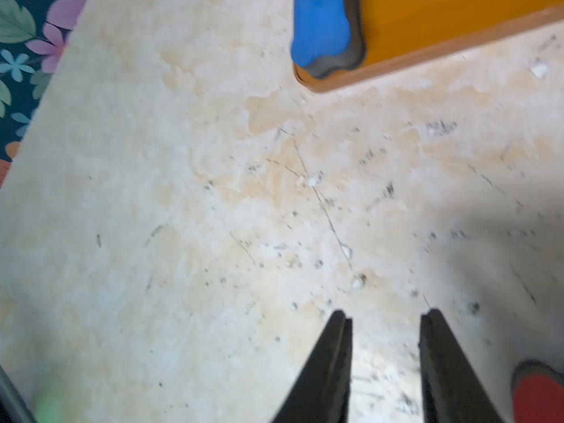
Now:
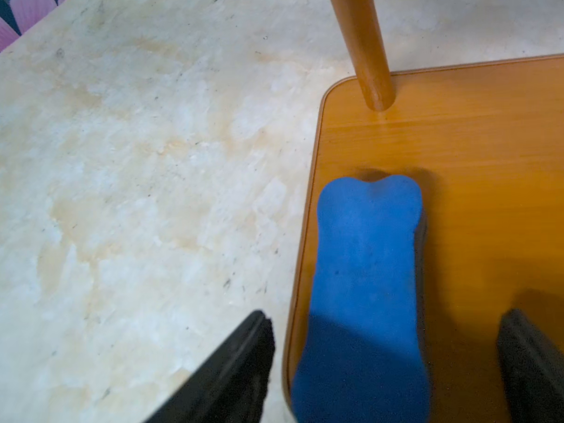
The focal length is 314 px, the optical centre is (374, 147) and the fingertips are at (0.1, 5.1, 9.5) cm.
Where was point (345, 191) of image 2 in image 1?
out of view
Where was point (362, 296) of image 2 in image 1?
[318, 3]
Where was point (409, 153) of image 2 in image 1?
out of view
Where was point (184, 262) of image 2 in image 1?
[237, 54]
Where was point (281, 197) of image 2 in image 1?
[282, 2]
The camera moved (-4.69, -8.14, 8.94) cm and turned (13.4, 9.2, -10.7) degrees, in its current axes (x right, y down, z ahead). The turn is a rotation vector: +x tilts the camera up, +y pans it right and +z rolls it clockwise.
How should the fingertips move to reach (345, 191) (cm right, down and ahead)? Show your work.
Match in image 1: out of view, so can't triangulate
Depth by eye ≈ 11.1 cm
Right of the camera = (x − centre x) × depth / focal length = (345 − 374) × 11.1 / 314 = -1.0 cm
Down from the camera = (y − centre y) × depth / focal length = (191 − 147) × 11.1 / 314 = 1.6 cm
From the fingertips = (right, down, depth) − fingertips = (-1.0, 1.6, 11.1) − (0.1, 5.1, 9.5) = (-1.1, -3.5, 1.6) cm
Would closing now pinch that exact spot? no
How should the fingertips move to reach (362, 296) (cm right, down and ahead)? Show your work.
Match in image 1: (318, 3)
Lens distortion: small, but non-square pixels can throw off triangulation
Depth by eye ≈ 9.2 cm
Right of the camera ≈ -0.4 cm
Down from the camera ≈ 4.1 cm
From the fingertips = (right, down, depth) − fingertips = (-0.4, 4.1, 9.2) − (0.1, 5.1, 9.5) = (-0.5, -1.0, -0.3) cm
Would closing now pinch that exact spot? yes
